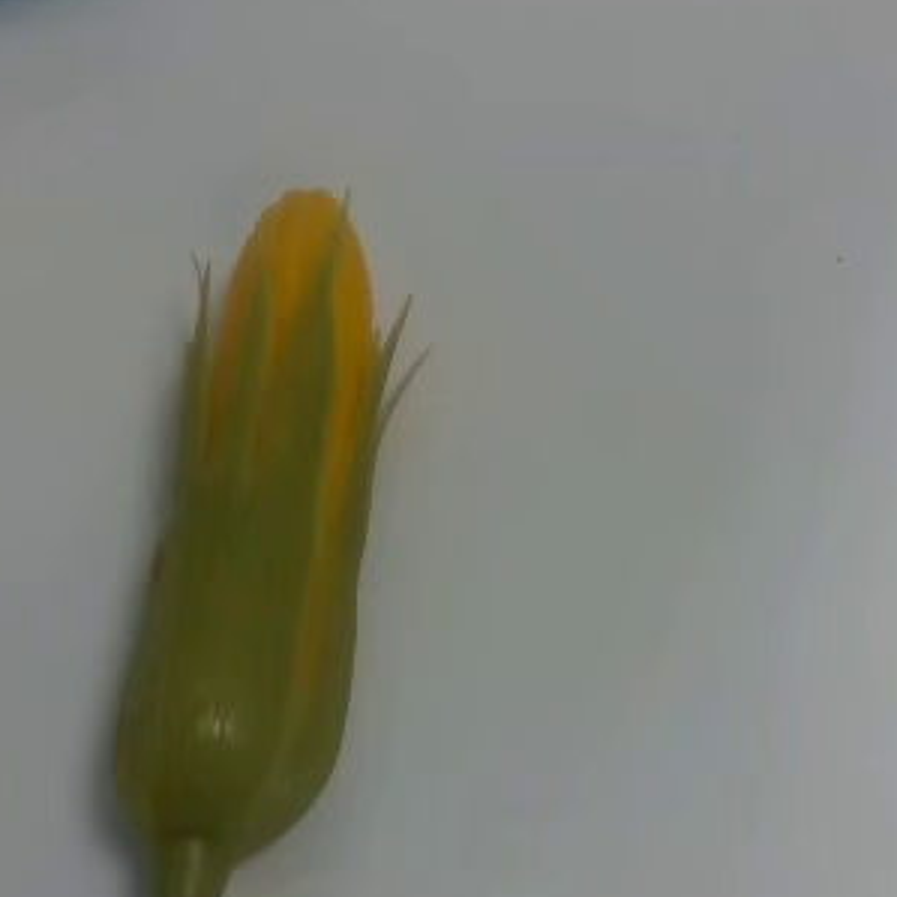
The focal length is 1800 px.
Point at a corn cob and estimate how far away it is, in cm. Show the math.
Location: (256, 589)
Edge pixels: (155, 541), (359, 578)
Size in pixels = sqrt((359 - 155)^2 + (578 - 541)^2) = 207 px
Physical size: about 4.6 cm
Depth = focal length * physical size / size in pixels = 1800 * 4.6 / 207 = 40.0 cm
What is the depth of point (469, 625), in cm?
42.7
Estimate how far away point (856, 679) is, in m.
0.42
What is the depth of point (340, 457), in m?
0.41
